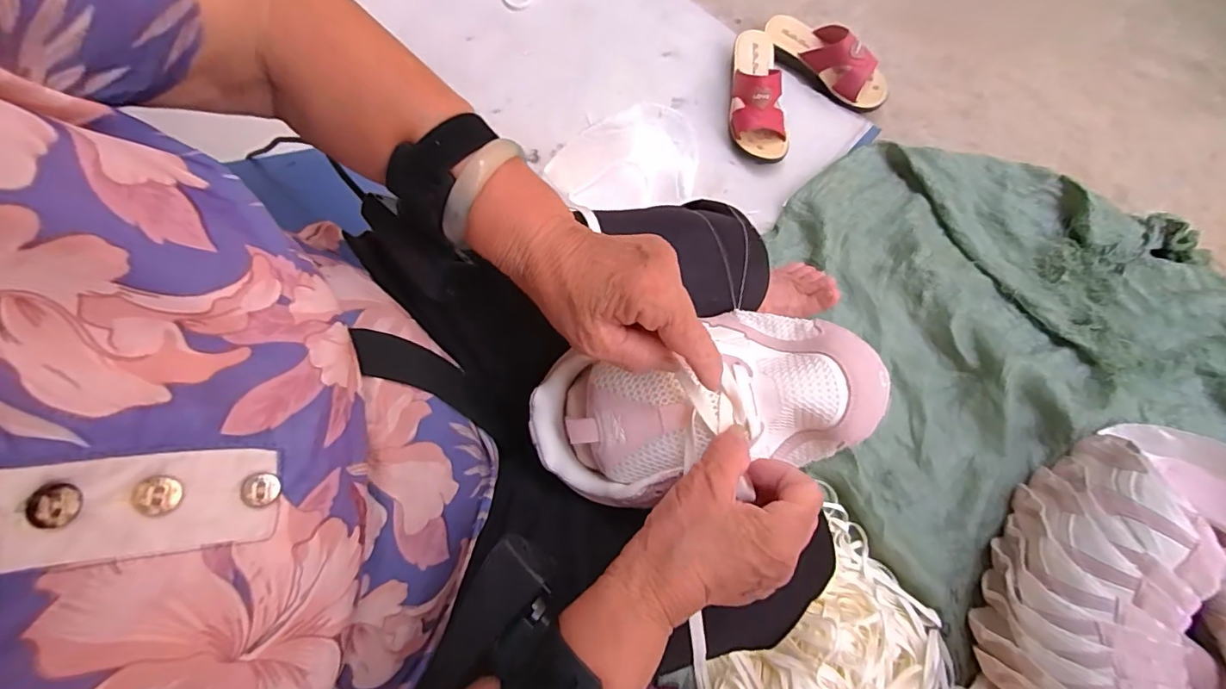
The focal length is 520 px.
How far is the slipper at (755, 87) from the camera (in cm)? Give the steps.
Edges: (749, 29), (763, 161)
True size across the view ≈ 21.4 cm
Size in the image = √((763 − 749)² + (161 − 29)²) = 133 px
Distance = focal length × true size ÷ size in the image = 520 × 21.4 ÷ 133 = 83.7 cm
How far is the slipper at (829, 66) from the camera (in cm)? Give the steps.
Edges: (774, 15), (883, 103)
True size across the view ≈ 23.2 cm
Size in the image = √((883 − 774)² + (103 − 15)²) = 140 px
Distance = focal length × true size ÷ size in the image = 520 × 23.2 ÷ 140 = 86.2 cm
